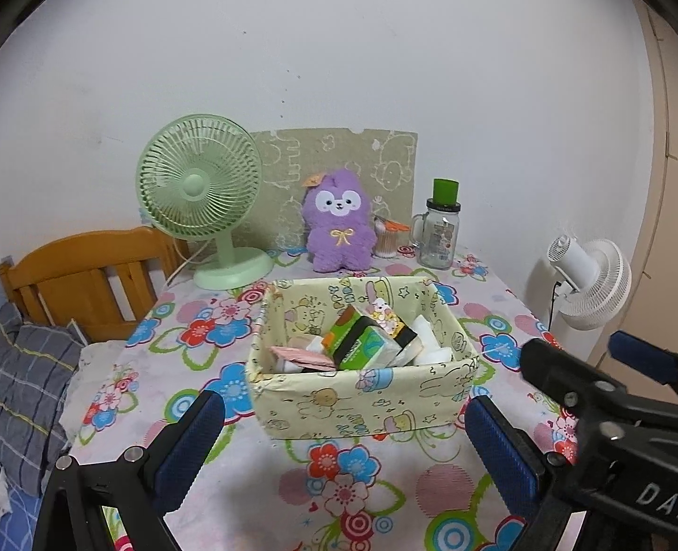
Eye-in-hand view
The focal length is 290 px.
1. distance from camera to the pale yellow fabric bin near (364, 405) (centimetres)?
About 22.3 centimeters.
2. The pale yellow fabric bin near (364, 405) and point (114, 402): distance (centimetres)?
32.7 centimeters or so.
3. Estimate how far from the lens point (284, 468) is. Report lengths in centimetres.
Around 22.2 centimeters.
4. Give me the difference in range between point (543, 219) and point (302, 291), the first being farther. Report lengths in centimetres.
I'd say 37.6 centimeters.
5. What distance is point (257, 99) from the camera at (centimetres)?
Point (257, 99) sits about 53.5 centimeters away.
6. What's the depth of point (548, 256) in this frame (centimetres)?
Close to 66.0 centimeters.
